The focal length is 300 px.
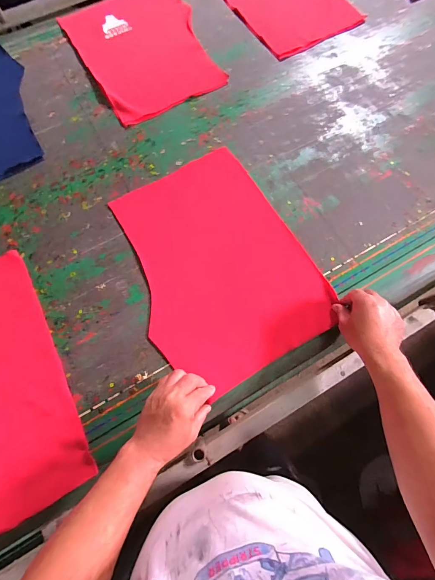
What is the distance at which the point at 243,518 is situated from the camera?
0.344 m

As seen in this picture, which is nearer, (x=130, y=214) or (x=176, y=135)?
(x=130, y=214)

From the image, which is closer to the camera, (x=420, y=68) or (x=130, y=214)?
(x=130, y=214)

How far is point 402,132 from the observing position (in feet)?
2.382

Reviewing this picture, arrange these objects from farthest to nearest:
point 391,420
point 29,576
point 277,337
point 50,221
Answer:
point 50,221
point 277,337
point 391,420
point 29,576

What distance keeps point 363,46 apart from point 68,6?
0.874 m

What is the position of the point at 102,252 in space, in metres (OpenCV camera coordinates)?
(-0.248, -0.081, 0.643)

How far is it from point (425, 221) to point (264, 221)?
0.350m

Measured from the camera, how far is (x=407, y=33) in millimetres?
830

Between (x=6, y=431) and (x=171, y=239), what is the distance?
0.468 m

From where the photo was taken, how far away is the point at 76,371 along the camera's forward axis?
0.562 m

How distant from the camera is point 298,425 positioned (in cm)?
131.3

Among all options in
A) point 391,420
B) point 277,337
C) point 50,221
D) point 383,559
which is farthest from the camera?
point 383,559

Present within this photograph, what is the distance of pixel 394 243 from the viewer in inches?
25.01

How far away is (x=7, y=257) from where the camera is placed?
0.633 metres

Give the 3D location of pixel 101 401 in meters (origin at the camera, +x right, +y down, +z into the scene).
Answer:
(-0.212, 0.202, 0.546)

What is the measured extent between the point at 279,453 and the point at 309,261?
18.30 inches

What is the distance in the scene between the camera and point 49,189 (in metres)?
0.691

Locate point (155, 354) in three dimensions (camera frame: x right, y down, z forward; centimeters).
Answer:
(-11.9, 12.3, 57.0)

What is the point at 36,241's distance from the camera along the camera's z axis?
0.650 m

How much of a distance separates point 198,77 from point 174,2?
31.4cm

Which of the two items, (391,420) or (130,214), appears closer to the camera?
(391,420)

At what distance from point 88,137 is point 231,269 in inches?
19.29
